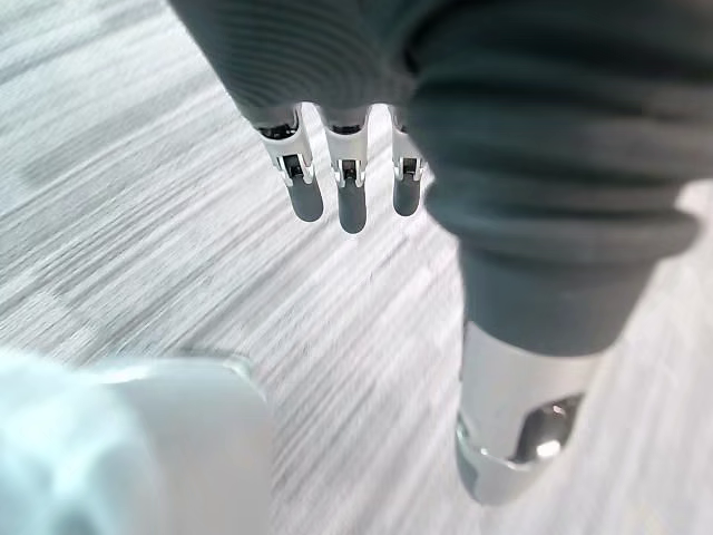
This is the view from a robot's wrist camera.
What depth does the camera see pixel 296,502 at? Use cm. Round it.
Roughly 51 cm.

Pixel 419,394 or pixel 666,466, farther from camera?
I think pixel 666,466.

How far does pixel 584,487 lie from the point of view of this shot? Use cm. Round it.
Depth: 85 cm.

